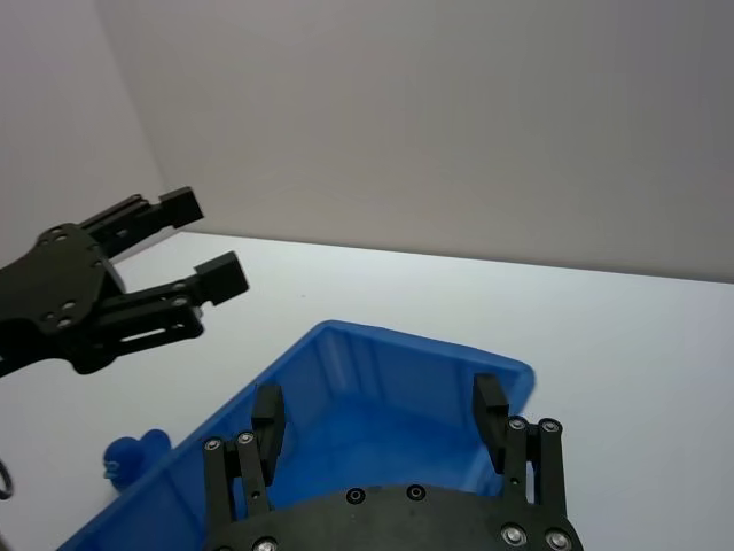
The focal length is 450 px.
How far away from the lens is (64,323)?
173 millimetres

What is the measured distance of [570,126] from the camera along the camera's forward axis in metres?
0.447

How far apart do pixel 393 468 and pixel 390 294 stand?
0.247m

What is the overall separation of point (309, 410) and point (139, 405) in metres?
0.199

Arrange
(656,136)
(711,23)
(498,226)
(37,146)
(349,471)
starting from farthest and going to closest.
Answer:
1. (37,146)
2. (498,226)
3. (656,136)
4. (711,23)
5. (349,471)

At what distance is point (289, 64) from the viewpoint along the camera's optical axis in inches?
22.94

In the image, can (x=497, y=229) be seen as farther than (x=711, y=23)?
Yes

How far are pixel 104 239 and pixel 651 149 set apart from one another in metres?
0.454

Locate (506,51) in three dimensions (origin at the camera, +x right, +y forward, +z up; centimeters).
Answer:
(14.0, 44.5, 22.3)

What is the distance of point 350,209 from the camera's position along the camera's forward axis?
2.147 ft

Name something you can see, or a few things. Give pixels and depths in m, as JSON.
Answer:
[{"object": "box", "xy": [379, 367], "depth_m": 0.358}]

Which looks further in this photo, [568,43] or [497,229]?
[497,229]

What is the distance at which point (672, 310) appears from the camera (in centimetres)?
40.9

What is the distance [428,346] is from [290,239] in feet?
1.550

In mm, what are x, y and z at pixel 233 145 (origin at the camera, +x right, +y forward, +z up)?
(-209, 717, 208)

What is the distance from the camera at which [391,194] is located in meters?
0.604

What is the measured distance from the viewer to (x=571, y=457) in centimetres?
30.3

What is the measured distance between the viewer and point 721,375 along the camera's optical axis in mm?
337
